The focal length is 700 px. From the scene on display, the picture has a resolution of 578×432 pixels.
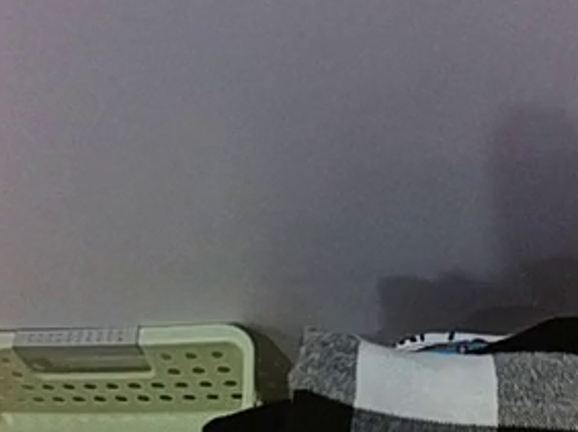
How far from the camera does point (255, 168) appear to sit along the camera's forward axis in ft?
0.923

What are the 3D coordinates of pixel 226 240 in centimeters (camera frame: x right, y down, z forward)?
(-2.8, 1.1, 31.7)

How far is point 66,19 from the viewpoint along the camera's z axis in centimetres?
22.8

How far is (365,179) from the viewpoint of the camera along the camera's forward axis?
285 millimetres

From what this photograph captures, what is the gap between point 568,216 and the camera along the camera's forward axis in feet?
0.986

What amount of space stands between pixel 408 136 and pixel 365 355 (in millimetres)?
102

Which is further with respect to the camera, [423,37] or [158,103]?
[158,103]

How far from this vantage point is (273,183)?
11.32 inches

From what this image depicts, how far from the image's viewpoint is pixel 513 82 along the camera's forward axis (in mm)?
246

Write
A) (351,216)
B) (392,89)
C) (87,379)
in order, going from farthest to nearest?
(87,379), (351,216), (392,89)

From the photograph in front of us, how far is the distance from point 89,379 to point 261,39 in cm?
25.5

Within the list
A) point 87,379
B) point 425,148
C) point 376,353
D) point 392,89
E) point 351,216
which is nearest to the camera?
point 376,353

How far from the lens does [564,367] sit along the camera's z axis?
18.7 centimetres

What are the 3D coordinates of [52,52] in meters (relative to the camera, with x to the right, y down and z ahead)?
(-0.086, -0.058, 0.239)

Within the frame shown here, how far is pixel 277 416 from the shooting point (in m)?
0.251

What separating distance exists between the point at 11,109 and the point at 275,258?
13.7 cm

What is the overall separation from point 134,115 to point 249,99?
45mm

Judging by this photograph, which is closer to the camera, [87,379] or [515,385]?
[515,385]

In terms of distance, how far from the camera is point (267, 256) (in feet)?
1.064

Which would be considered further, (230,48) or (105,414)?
(105,414)

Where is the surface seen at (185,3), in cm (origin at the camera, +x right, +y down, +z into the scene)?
(-3.5, -7.0, 22.4)

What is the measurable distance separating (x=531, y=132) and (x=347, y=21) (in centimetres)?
9.1

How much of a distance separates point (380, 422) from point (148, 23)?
0.149 meters
